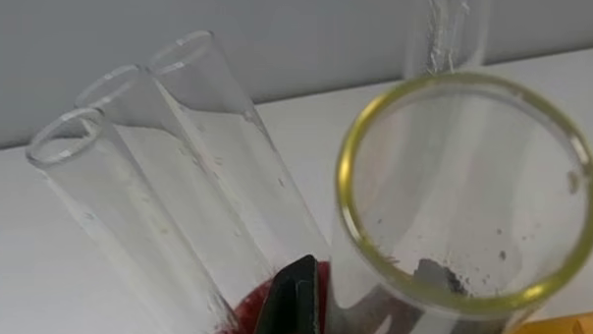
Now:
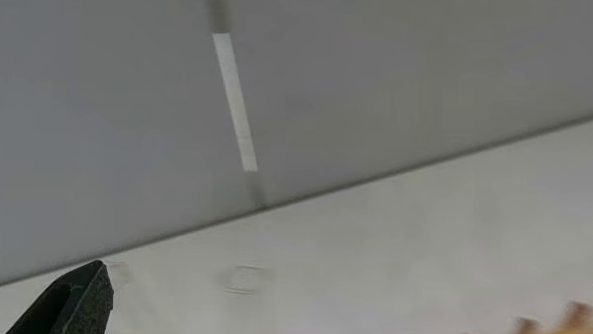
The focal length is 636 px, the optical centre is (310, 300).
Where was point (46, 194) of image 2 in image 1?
[147, 5]
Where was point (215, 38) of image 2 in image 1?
out of view
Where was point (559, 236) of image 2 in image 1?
out of view
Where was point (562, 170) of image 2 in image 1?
out of view
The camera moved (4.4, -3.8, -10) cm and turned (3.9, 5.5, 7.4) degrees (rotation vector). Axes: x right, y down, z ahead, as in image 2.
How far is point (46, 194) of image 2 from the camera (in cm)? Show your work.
In image 1: (147, 5)
Lens distortion: small
Without the rotation = (147, 5) rotated by (-3.9, -5.5, -7.4) degrees = (51, 75)
Disparity in y = 75 - 194 = -119 px
Pixels from centre = 75 - 300 = -225 px
Depth = (focal length * move down - pixels from centre * move ahead) / disparity = (636 * (-3.8) - (-225) * (-10)) / (-119) = (-2416.8 - 2250) / (-119) = -4666.8 / (-119) = 39.2 cm
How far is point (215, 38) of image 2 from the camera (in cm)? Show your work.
In image 1: out of view, so can't triangulate
Depth ~ 32.8 cm
